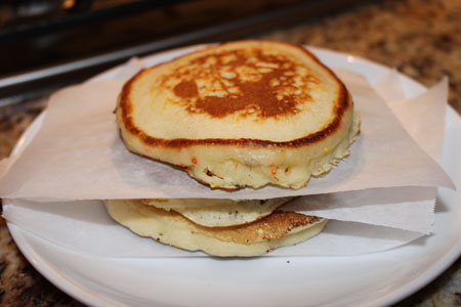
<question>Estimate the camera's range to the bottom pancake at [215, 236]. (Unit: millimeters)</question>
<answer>The bottom pancake at [215, 236] is at a depth of 356 mm.</answer>
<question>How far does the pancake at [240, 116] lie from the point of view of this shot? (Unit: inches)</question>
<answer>Looking through the camera, the pancake at [240, 116] is about 14 in away.</answer>
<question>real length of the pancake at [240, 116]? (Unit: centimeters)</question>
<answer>The actual length of the pancake at [240, 116] is close to 12 cm.</answer>
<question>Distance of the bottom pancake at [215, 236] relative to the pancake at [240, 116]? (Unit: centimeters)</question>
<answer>The segment joining the pancake at [240, 116] and the bottom pancake at [215, 236] has a length of 6 cm.</answer>
